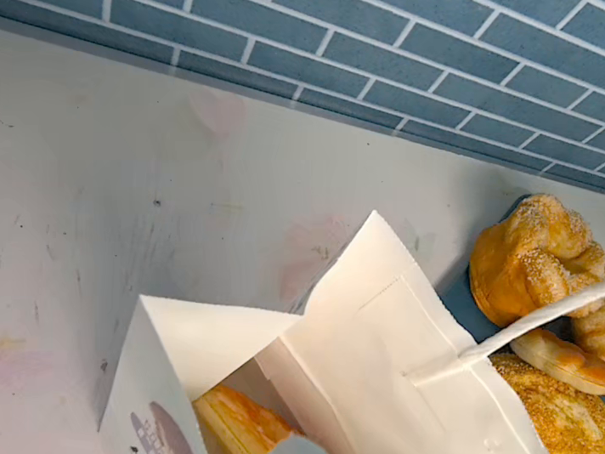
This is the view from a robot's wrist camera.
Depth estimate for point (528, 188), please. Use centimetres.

67.5 centimetres.

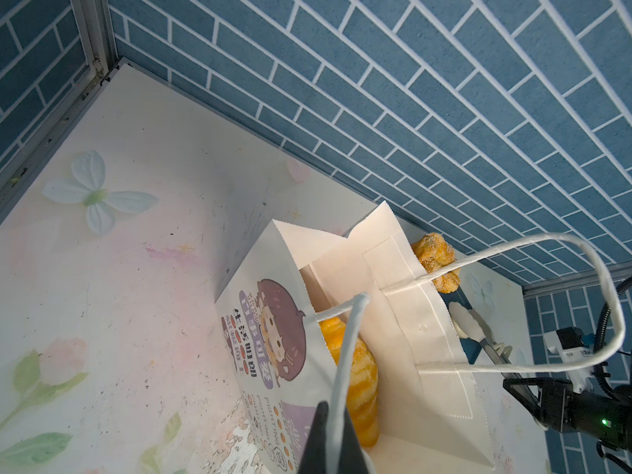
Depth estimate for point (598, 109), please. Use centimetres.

40.2 centimetres.

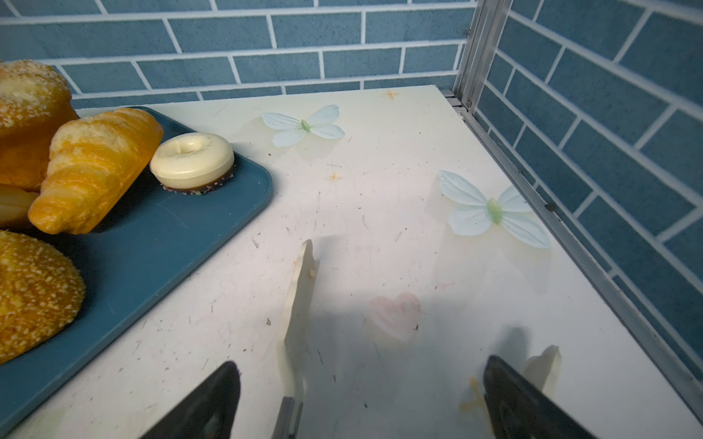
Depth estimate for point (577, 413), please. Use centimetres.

14.2 centimetres.

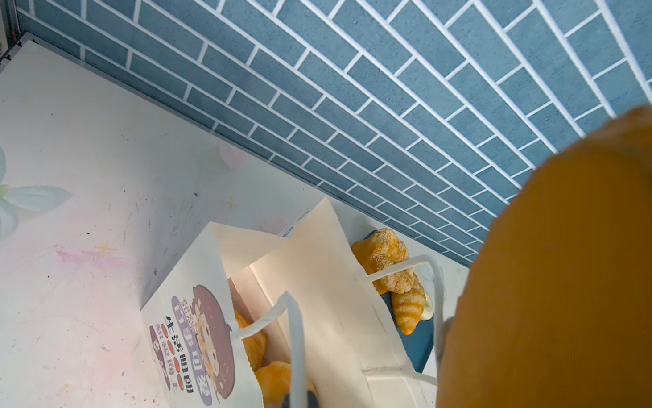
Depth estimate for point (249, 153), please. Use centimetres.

60.7 centimetres.

